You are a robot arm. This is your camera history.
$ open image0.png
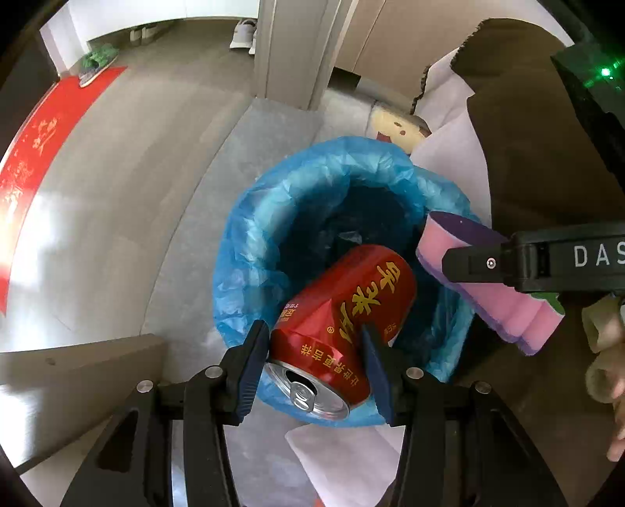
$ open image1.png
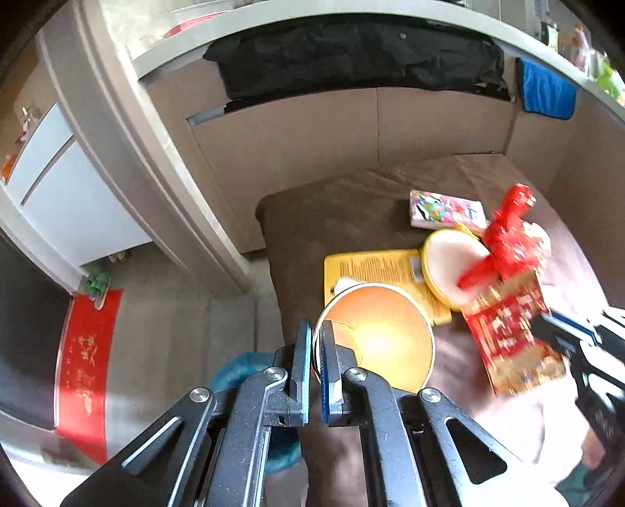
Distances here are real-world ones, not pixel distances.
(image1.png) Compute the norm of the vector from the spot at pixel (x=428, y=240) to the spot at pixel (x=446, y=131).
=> 44.9 centimeters
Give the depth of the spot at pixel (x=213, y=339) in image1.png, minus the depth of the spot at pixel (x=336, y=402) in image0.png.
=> 68.8 centimeters
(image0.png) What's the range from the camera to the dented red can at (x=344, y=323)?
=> 11.1 centimeters
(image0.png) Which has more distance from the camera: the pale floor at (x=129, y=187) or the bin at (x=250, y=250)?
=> the pale floor
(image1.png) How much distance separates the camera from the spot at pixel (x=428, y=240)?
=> 26.5 centimeters
